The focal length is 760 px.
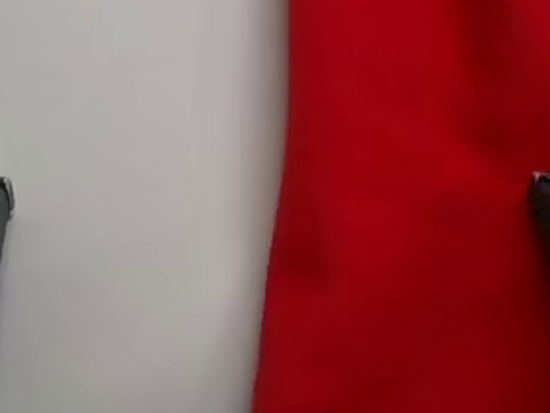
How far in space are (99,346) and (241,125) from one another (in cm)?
3.8

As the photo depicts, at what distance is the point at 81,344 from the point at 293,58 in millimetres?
48

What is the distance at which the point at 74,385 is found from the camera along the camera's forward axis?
93 mm

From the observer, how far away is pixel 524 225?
10.1 centimetres

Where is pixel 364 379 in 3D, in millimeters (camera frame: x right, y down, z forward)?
(10, 19, 89)

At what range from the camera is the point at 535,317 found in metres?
0.097

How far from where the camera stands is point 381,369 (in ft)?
0.296

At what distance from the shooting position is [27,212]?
99mm

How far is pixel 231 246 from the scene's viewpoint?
10.1 cm

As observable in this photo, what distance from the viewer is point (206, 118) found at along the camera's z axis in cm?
11.2

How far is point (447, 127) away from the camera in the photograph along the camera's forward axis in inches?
4.11

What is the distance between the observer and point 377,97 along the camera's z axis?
0.339ft

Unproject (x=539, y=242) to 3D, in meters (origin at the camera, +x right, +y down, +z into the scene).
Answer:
(0.033, 0.004, 0.101)

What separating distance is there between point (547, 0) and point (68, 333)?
8.1 centimetres

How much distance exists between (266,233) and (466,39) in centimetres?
4.0

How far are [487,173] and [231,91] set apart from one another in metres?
0.039

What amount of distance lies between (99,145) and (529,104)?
5.9 centimetres

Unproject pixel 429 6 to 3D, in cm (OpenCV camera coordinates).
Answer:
(2.2, -2.9, 11.1)
